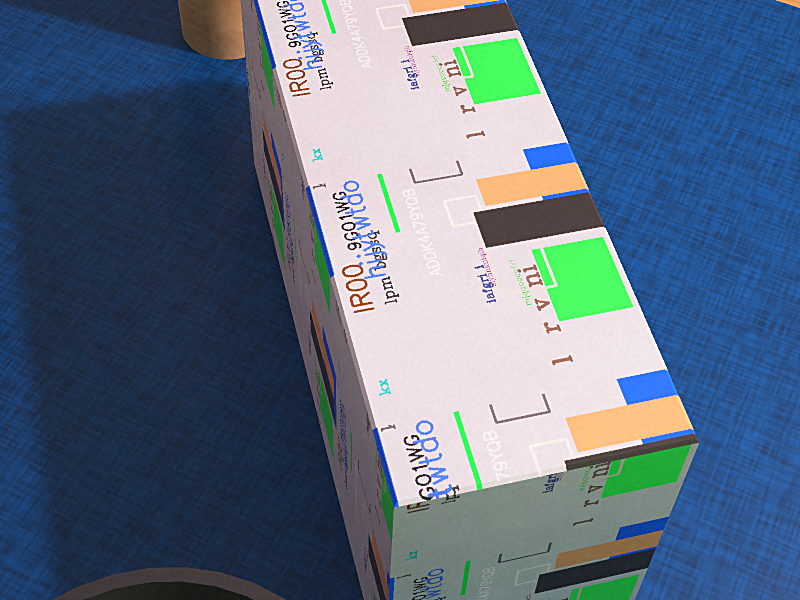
Compared with the spot at (91, 587), the spot at (43, 371) is farther from the lens by 13.3 centimetres.
The distance from the camera to the spot at (363, 591) is 35.1 centimetres.
Of the spot at (462, 552) and the spot at (236, 423), the shallower in depth is the spot at (462, 552).
Looking through the camera, the spot at (414, 577) is about 29.5 centimetres away.
In this image, the depth of the spot at (493, 210) is roughly 31.0 centimetres.
